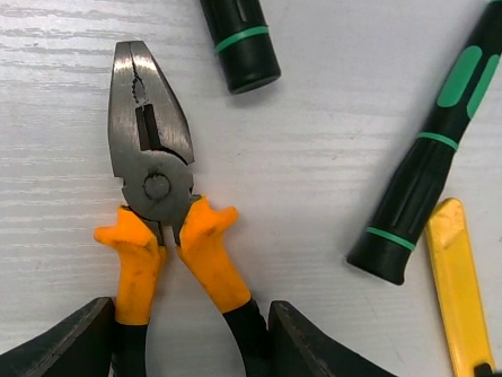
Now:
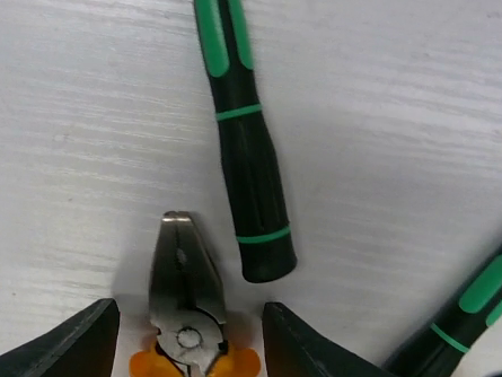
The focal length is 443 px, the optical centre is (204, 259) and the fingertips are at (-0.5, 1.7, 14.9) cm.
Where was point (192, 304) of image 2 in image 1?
[157, 144]
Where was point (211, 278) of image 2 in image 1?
[175, 109]
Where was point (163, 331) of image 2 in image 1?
[127, 181]
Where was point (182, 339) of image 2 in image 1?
[149, 188]
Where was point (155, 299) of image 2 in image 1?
[114, 143]
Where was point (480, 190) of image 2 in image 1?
out of view
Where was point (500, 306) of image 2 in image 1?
[477, 90]
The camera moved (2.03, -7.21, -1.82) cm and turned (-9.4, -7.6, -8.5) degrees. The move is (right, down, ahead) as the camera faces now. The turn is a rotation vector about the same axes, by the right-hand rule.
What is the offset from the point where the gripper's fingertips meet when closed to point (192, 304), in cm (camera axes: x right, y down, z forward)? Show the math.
Match in image 1: (157, 144)
Lens distortion: small
Without the rotation = (157, 144) rotated by (9.4, 7.6, 8.5) degrees = (239, 61)
Shift in y = 61 − 304 = -243 px
Pixels from centre = 61 − 259 = -198 px
Depth = (focal length × move down − pixels from centre × move ahead) ÷ shift = (443 × (-7.21) − (-198) × (-1.82)) ÷ (-243) = (-3194.03 − 360.36) ÷ (-243) = -3554.39 ÷ (-243) = 14.6 cm
Right of the camera = (x − centre x) × depth ÷ focal length = (192 − 204) × 14.6 ÷ 443 = -0.4 cm
Down from the camera = (y − centre y) × depth ÷ focal length = (304 − 259) × 14.6 ÷ 443 = 1.5 cm
From the fingertips = (right, down, depth) − fingertips = (-0.4, 1.5, 14.6) − (-0.5, 1.7, 14.9) = (0.1, -0.2, -0.3) cm
Between the fingers? yes
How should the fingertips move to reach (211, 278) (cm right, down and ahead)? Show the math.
Match in image 1: (175, 109)
Lens distortion: small
Without the rotation = (175, 109) rotated by (9.4, 7.6, 8.5) degrees = (264, 23)
Shift in y = 23 − 278 = -255 px
Pixels from centre = 23 − 259 = -236 px
Depth = (focal length × move down − pixels from centre × move ahead) ÷ shift = (443 × (-7.21) − (-236) × (-1.82)) ÷ (-255) = (-3194.03 − 429.52) ÷ (-255) = -3623.55 ÷ (-255) = 14.2 cm
Right of the camera = (x − centre x) × depth ÷ focal length = (211 − 204) × 14.2 ÷ 443 = 0.2 cm
Down from the camera = (y − centre y) × depth ÷ focal length = (278 − 259) × 14.2 ÷ 443 = 0.6 cm
From the fingertips = (right, down, depth) − fingertips = (0.2, 0.6, 14.2) − (-0.5, 1.7, 14.9) = (0.7, -1.1, -0.7) cm
Between the fingers? maybe
